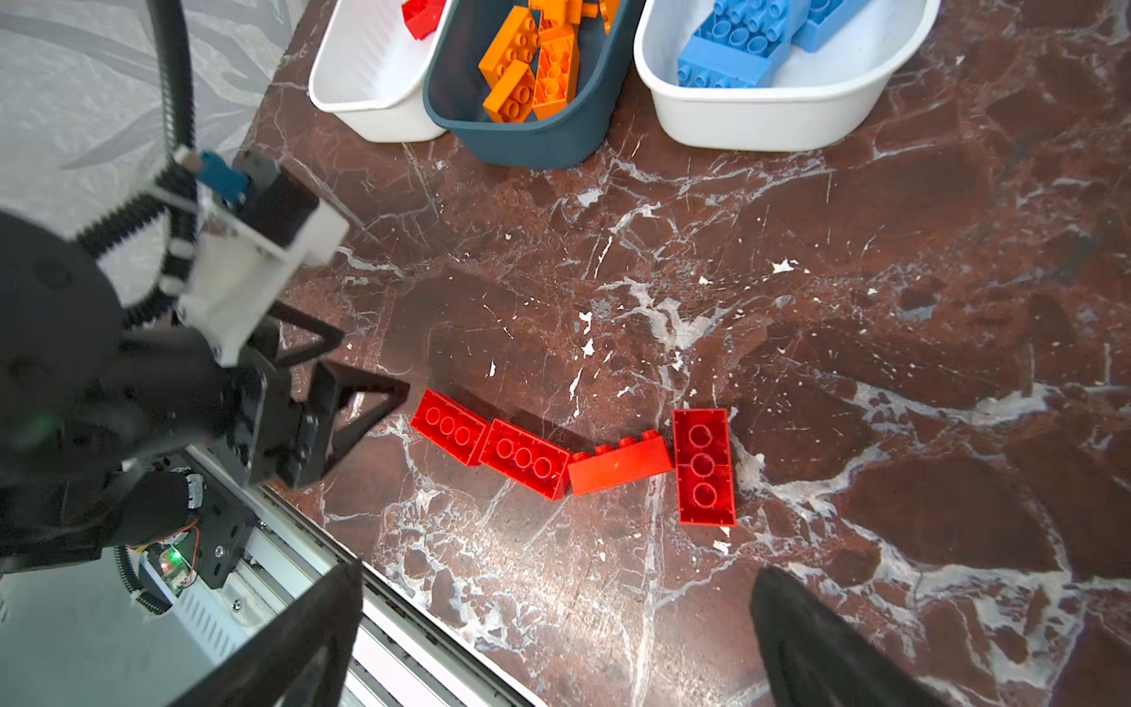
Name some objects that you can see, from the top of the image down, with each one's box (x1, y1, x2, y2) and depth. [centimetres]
white plastic bin: [634, 0, 940, 151], 22.6 cm
dark blue plastic bin: [424, 0, 644, 169], 36.8 cm
white plastic bin: [309, 0, 453, 143], 46.1 cm
orange toy brick: [478, 6, 540, 88], 36.6 cm
orange toy brick: [533, 34, 580, 120], 34.9 cm
blue toy brick: [678, 36, 773, 88], 28.8 cm
orange toy brick: [483, 61, 535, 123], 35.9 cm
red toy brick: [410, 389, 488, 466], 31.2 cm
red toy brick: [673, 409, 737, 526], 24.3 cm
red toy brick: [479, 419, 570, 501], 27.8 cm
red toy brick: [568, 431, 672, 495], 24.5 cm

